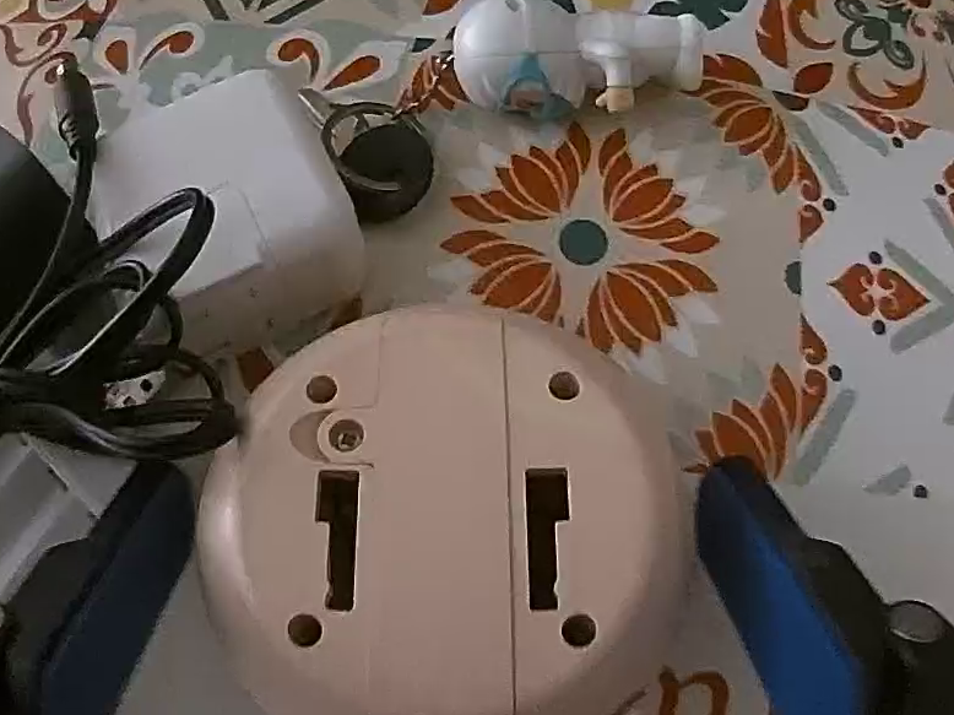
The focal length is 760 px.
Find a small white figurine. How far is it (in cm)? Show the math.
Position in the image: (522, 55)
Opposite edges: (453, 41), (700, 80)
Span in the image = sqrt((700 - 453)**2 + (80 - 41)**2) = 250 px
Actual span ~ 5.1 cm
Distance from the camera = focal length * actual span / span in the image = 760 * 5.1 / 250 = 15.5 cm
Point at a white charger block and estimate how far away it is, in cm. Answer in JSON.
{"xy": [283, 249], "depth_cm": 12.0}
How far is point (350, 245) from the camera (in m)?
0.127
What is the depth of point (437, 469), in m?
0.095
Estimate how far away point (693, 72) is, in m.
0.143
